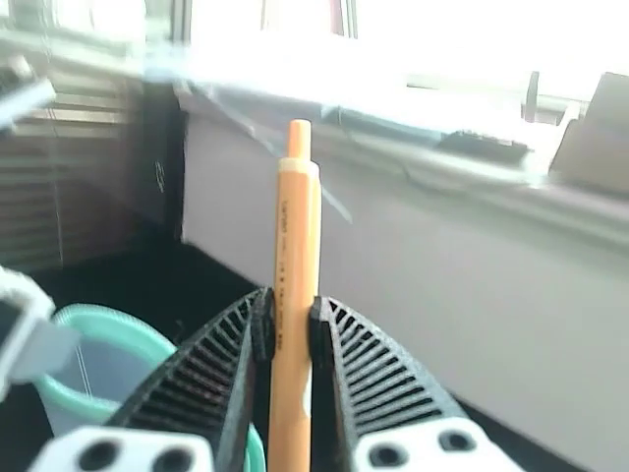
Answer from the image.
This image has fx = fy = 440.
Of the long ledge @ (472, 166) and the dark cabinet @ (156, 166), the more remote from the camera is the dark cabinet.
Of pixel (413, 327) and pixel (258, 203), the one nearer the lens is pixel (413, 327).
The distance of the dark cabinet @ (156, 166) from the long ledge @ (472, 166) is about 20.7 inches.
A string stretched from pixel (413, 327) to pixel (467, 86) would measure 20.9 inches.
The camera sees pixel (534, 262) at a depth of 16.3 inches.
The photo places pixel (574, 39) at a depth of 28.6 inches.
